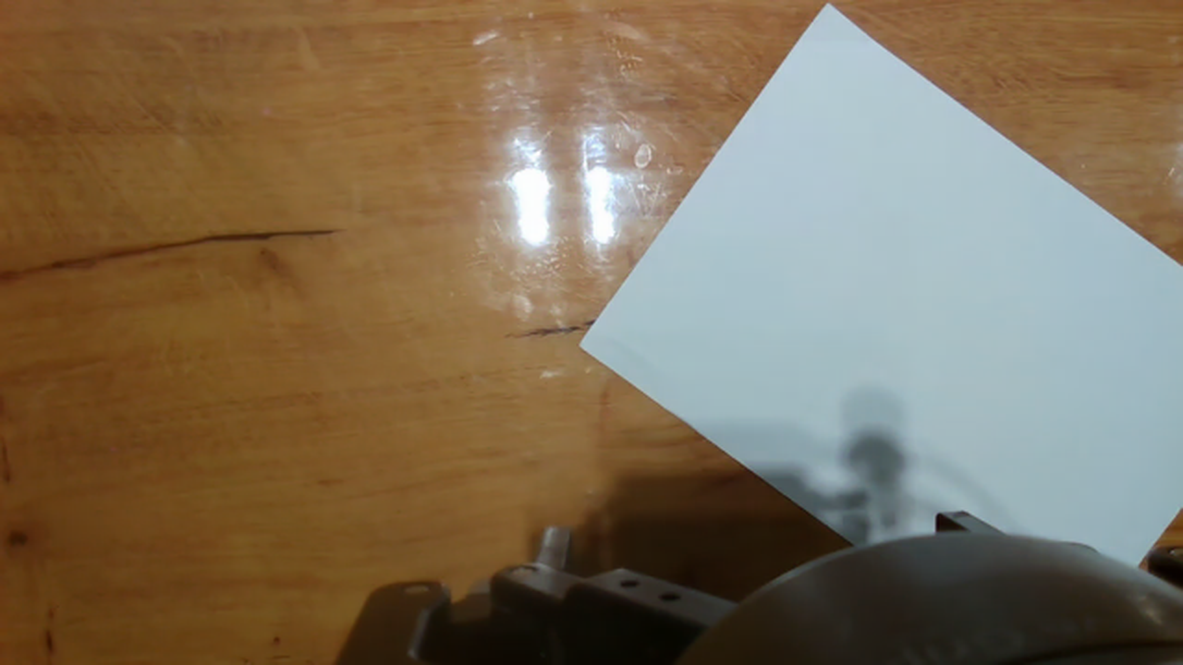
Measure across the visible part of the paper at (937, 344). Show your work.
True span ≈ 20.8 cm
Edges: (816, 512), (1058, 179)
Span in the image = √((1058 - 816)² + (512 - 179)²) = 412 px
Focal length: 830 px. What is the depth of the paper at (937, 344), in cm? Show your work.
Distance = focal length × true span / span in the image = 830 × 20.8 / 412 = 41.9 cm
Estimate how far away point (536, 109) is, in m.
0.42
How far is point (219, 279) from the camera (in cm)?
42.9
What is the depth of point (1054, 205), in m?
0.42
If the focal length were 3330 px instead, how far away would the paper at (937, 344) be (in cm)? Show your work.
Distance = focal length × true span / span in the image = 3330 × 20.8 / 412 = 168.1 cm
